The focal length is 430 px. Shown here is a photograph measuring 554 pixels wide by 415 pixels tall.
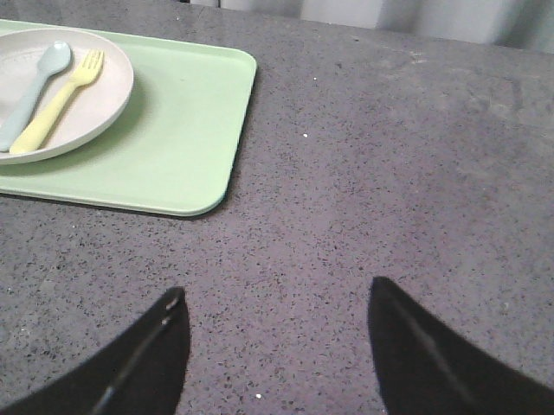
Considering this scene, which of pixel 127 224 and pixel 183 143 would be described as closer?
pixel 127 224

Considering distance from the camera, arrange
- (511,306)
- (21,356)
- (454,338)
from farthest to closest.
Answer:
(511,306)
(21,356)
(454,338)

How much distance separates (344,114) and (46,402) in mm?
444

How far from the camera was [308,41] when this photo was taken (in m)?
0.58

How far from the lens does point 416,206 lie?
1.285ft

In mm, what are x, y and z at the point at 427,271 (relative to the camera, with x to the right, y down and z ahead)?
(123, 59, 345)

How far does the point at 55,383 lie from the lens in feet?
0.24

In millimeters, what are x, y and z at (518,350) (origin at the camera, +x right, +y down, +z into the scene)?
(174, 109, 306)

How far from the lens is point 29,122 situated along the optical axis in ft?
1.41

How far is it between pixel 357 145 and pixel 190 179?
175 mm

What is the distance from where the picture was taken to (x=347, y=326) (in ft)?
1.01

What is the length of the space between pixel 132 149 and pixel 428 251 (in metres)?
0.28

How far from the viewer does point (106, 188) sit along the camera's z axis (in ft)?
1.23

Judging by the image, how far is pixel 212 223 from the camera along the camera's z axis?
0.36 meters

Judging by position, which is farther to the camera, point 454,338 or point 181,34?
point 181,34

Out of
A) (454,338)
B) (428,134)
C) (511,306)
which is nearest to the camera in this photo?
(454,338)

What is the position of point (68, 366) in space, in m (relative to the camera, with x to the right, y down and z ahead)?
(-0.131, 0.108, 0.275)

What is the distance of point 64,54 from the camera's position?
0.49 metres

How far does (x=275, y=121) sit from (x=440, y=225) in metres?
0.20

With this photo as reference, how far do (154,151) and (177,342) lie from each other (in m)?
0.34

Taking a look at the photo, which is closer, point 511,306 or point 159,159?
point 511,306

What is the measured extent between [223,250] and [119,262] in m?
0.08

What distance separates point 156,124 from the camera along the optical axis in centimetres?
43.8
